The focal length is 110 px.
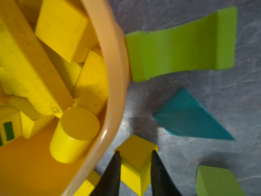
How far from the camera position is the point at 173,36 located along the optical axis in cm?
7.3

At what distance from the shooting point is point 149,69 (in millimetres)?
74

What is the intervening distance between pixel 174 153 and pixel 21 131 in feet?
0.517

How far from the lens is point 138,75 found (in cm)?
7.2

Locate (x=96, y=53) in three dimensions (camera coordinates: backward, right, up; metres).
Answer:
(-0.083, -0.026, 0.031)

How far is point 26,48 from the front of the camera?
72 mm

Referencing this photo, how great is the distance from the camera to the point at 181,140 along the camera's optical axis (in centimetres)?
11.2

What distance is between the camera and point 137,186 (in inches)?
3.68

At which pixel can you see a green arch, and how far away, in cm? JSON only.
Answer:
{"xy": [180, 45], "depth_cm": 7.4}

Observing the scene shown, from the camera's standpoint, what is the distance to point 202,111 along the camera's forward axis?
0.059m

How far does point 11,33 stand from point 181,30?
0.341ft

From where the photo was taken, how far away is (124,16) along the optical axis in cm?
8.6

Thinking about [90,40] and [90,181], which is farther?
[90,181]

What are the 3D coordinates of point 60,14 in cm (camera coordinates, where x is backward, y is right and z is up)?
(-6.8, -4.3, 4.8)

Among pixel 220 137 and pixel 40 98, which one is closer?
pixel 220 137

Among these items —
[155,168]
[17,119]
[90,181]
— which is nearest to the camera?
[155,168]

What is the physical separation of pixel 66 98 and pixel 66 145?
3.4 cm

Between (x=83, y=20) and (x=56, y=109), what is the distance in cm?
6.2
